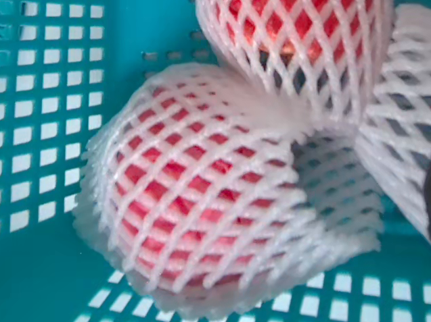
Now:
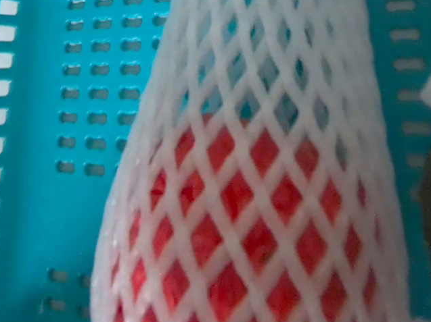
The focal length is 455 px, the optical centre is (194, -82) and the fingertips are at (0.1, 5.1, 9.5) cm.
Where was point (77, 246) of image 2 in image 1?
[161, 34]
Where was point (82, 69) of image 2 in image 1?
out of view
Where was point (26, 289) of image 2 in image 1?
[127, 66]
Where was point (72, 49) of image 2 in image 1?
out of view
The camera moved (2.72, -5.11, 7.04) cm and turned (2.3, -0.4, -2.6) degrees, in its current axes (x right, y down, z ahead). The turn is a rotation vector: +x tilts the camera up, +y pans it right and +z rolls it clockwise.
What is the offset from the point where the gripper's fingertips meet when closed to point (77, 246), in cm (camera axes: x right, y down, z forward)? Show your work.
Same point in image 1: (161, 34)
Lens distortion: small
Without the rotation = (161, 34) rotated by (-2.3, 0.4, 2.6) degrees = (158, 52)
Parallax in y = 52 - 246 = -194 px
Pixels from centre = 52 - (-82) = 134 px
Depth = (focal length * move down - pixels from centre * move ahead) / parallax = (455 * (-5.11) - 134 * 7.04) / (-194) = (-2325.05 - 943.36) / (-194) = -3268.41 / (-194) = 16.8 cm
Right of the camera ≈ -4.4 cm
Down from the camera ≈ 11.3 cm
From the fingertips = (right, down, depth) - fingertips = (-4.4, 11.3, 16.8) - (0.1, 5.1, 9.5) = (-4.5, 6.2, 7.3) cm
Between the fingers? no
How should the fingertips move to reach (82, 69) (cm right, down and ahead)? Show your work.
Same point in image 1: out of view, so can't triangulate
Estimated depth ≈ 19.6 cm
Right of the camera ≈ -4.8 cm
Down from the camera ≈ 6.1 cm
From the fingertips = (right, down, depth) - fingertips = (-4.8, 6.1, 19.6) - (0.1, 5.1, 9.5) = (-4.9, 1.0, 10.1) cm
Between the fingers? no
